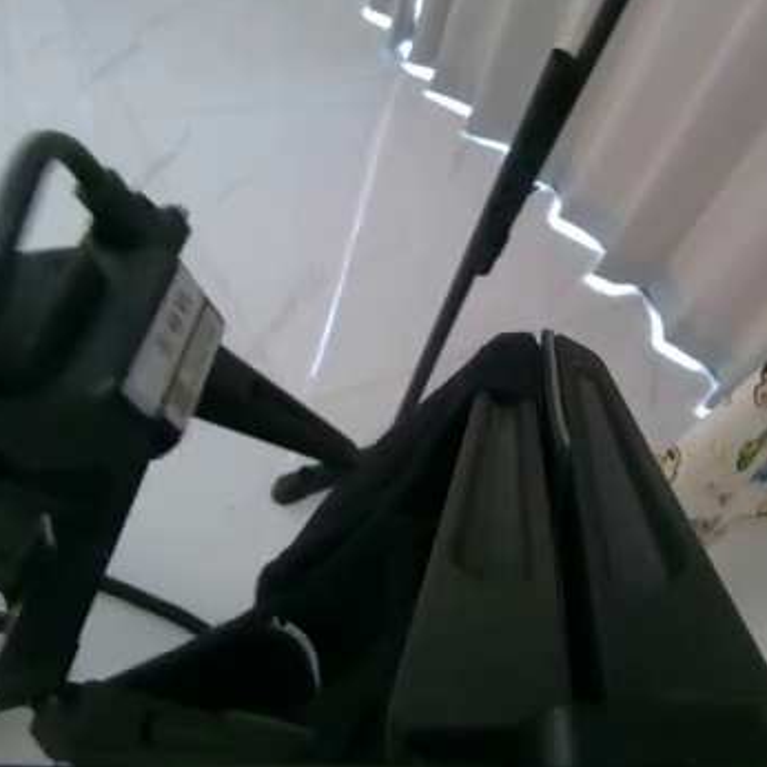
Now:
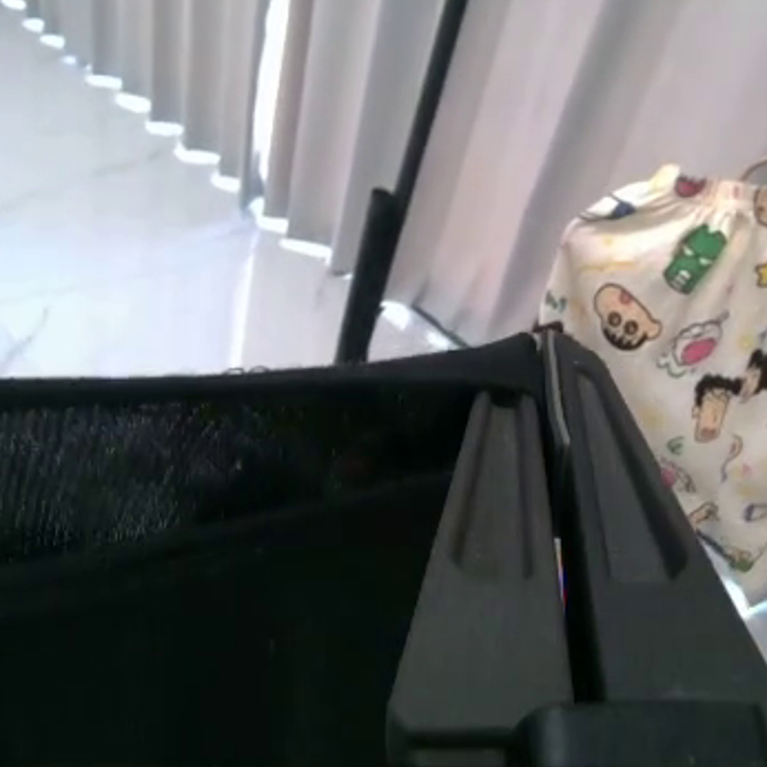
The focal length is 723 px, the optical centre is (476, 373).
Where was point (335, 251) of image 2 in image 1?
[476, 110]
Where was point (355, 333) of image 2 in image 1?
[500, 214]
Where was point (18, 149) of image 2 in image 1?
out of view
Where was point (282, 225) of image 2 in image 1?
[428, 73]
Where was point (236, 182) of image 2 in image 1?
[387, 19]
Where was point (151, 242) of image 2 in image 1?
[297, 73]
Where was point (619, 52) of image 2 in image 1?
out of view
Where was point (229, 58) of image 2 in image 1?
out of view
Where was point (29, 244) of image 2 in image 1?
[179, 57]
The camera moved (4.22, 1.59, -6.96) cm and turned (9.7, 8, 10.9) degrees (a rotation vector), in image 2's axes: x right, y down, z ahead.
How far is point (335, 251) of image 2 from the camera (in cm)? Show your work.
Same point in image 1: (476, 110)
Lens distortion: small
Corrected for the turn = (476, 110) rotated by (-9.7, -8, -10.9) degrees = (340, 253)
Parallax in x = 340 - 335 = 5 px, too small to triangulate
Depth by eye ≈ 188.3 cm
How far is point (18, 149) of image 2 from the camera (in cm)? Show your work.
Same point in image 1: out of view, so can't triangulate
Depth by eye ≈ 192.2 cm
